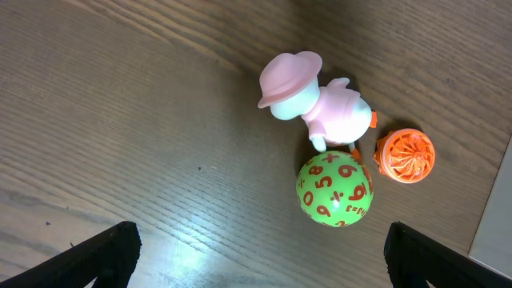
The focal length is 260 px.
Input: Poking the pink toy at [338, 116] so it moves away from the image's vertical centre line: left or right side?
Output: left
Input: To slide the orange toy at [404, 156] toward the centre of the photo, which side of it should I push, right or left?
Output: right
